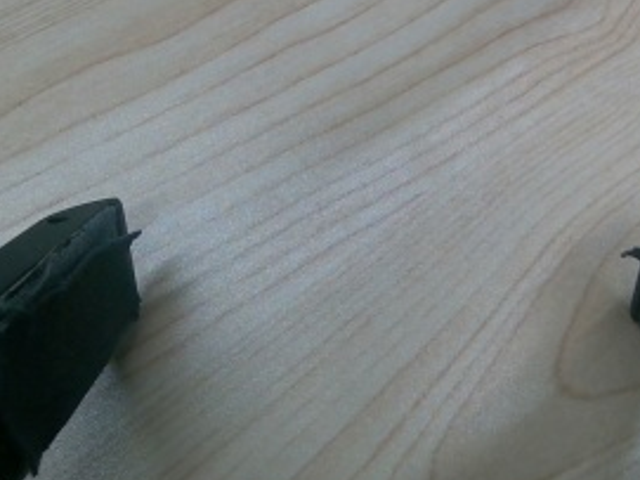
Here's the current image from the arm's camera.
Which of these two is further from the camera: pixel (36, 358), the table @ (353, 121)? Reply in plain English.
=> The table @ (353, 121) is the more distant one.
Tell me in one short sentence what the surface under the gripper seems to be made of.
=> It seems to be made of light wood or a wood-look material.
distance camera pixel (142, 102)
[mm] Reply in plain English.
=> I'd estimate 115 mm.
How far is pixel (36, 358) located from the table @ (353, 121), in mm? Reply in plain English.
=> About 75 mm.
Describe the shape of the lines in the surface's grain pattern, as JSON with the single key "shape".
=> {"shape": "curved"}
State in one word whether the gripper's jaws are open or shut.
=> Open
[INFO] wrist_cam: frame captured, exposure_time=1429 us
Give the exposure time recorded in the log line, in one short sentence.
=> The exposure time was 1429 us.
